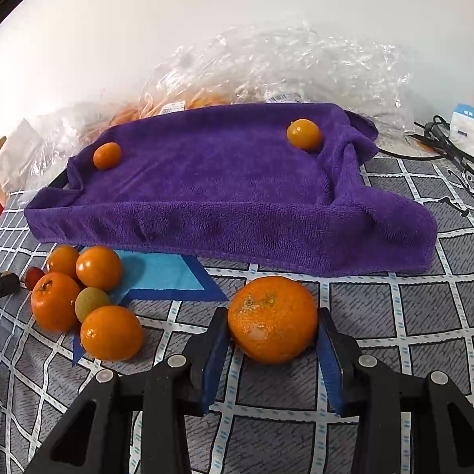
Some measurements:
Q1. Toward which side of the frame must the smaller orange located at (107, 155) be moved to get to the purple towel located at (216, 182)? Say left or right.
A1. right

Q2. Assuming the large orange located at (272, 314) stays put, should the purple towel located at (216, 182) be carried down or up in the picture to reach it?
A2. down

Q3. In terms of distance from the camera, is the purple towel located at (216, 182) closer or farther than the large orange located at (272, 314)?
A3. farther

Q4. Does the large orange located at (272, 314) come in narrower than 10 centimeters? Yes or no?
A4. yes

